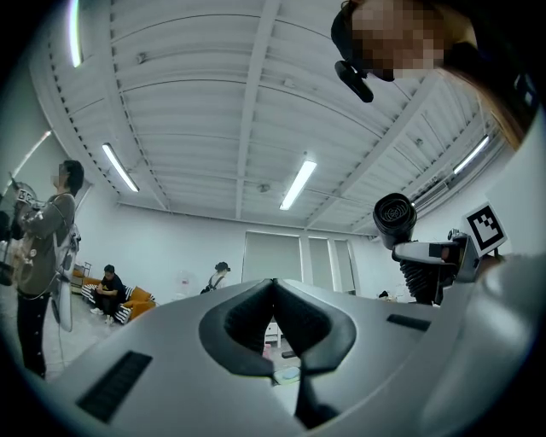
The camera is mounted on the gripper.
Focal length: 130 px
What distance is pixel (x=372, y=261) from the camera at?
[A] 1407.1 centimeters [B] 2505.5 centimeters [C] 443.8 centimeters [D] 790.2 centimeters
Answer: C
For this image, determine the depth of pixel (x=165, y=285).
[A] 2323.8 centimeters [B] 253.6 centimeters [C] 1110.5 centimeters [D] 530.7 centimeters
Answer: B
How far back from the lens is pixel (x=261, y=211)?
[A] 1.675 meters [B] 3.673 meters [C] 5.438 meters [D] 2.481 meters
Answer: B
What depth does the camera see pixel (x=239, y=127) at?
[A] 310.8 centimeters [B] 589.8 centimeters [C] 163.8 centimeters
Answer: C
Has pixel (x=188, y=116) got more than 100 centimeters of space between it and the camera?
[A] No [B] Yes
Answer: B
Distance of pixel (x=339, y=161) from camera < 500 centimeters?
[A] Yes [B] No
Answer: A
